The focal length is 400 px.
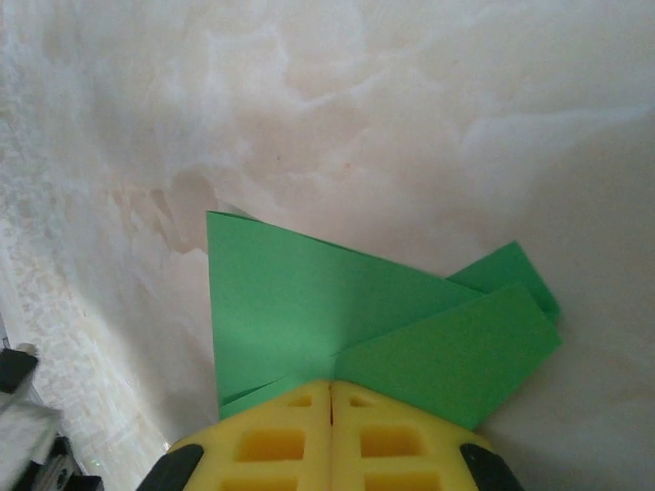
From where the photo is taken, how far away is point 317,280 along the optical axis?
8.9cm

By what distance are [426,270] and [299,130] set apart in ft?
0.125

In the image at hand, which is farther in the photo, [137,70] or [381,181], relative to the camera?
[137,70]

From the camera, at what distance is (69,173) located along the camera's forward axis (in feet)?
0.630

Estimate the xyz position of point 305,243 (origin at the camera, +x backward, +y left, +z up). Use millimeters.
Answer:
(-88, 5, 1)

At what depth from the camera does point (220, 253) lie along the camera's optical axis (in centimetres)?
11.3

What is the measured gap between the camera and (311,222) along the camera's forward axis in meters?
0.086

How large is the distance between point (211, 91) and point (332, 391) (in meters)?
0.076

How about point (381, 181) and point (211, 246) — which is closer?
point (381, 181)

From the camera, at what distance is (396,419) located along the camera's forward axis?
7.2 cm

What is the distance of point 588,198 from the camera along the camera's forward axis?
5.0 cm

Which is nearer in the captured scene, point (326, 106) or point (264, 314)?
point (326, 106)

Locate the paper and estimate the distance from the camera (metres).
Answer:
(298, 308), 0.096 metres

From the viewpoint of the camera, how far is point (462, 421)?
71mm

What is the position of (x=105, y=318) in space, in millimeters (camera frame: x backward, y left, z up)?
(-207, 115, -36)

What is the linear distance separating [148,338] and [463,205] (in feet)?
0.498

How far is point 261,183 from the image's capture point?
0.094 meters
